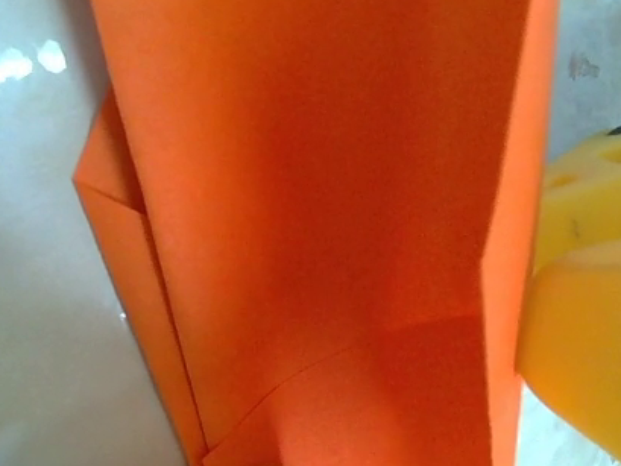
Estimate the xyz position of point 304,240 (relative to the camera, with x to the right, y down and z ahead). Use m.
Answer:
(-0.001, 0.001, 0.073)

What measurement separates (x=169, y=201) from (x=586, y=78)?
107mm

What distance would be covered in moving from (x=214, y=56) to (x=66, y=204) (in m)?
0.022

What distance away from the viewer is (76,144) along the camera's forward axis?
0.061 metres

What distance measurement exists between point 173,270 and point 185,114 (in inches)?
0.69

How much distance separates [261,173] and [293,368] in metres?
0.028

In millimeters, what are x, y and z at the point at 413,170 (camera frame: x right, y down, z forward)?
(11, -7, 67)

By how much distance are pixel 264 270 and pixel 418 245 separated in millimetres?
19

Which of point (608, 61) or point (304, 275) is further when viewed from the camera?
point (608, 61)

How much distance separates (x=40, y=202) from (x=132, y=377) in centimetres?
2.5

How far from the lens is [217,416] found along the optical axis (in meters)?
0.078

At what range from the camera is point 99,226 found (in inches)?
2.51

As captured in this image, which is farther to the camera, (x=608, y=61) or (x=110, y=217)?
(x=608, y=61)

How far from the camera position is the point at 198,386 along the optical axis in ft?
0.244

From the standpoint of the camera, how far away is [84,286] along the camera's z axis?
65 millimetres

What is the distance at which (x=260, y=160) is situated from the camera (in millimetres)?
68

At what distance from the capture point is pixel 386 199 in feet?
0.227

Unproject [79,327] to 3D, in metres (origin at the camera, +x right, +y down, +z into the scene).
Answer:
(-0.026, 0.011, 0.065)

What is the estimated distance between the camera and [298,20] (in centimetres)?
6.3

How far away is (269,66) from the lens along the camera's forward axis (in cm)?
6.4
